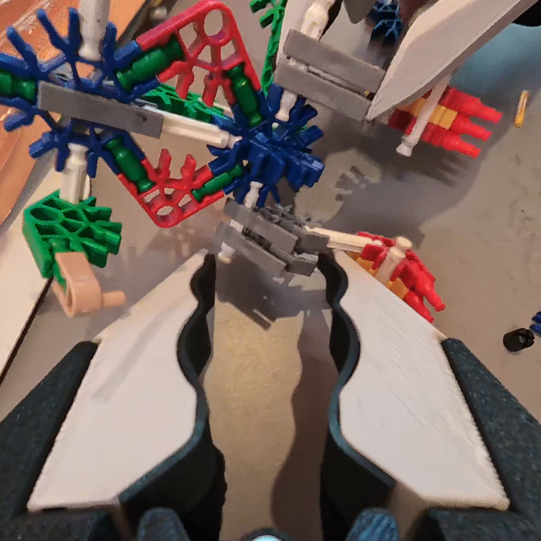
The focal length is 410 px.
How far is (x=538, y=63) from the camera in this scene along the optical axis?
0.842ft

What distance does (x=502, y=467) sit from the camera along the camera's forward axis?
0.209 feet

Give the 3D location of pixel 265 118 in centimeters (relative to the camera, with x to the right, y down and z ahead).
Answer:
(-0.1, -4.4, 12.6)

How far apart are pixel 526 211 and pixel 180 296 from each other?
189 mm

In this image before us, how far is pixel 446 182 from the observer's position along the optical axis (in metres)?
0.213

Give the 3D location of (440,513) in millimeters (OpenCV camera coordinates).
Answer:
(25, 36, 58)

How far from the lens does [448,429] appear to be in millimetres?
70

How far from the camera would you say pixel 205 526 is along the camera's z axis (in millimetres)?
139

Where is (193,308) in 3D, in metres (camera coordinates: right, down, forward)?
(-0.019, 0.010, 0.103)

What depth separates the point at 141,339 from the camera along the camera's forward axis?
0.093m

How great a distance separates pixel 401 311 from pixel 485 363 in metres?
0.101

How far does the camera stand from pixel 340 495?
0.238 ft

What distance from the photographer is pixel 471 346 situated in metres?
0.178

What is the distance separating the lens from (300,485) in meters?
0.148
